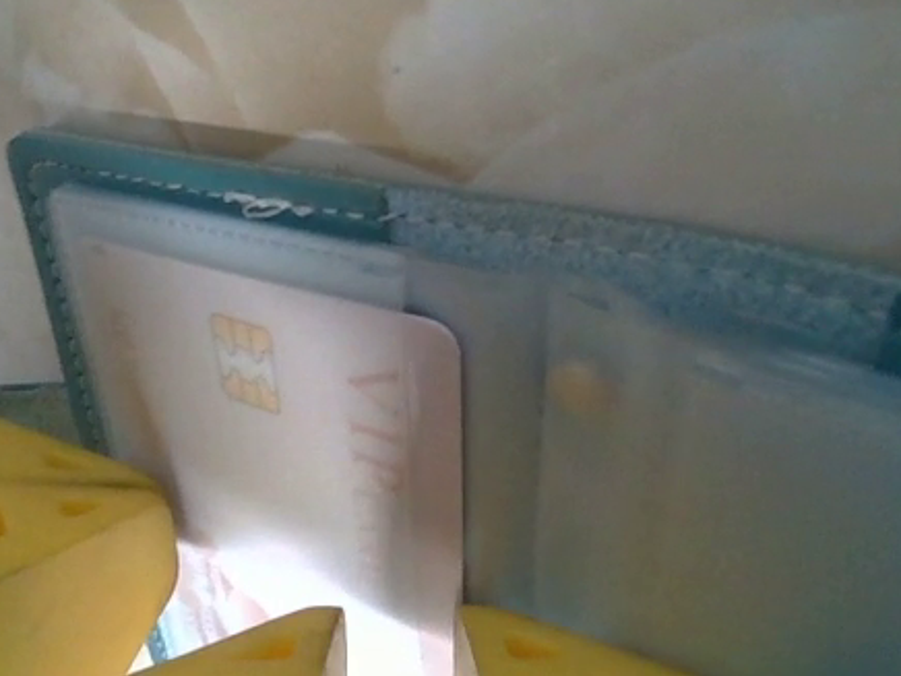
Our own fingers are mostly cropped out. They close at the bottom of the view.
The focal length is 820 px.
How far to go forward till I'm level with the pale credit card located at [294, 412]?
1.2cm
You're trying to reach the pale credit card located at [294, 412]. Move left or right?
left
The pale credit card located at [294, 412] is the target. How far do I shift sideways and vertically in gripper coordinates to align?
1.2cm left, 2.4cm up
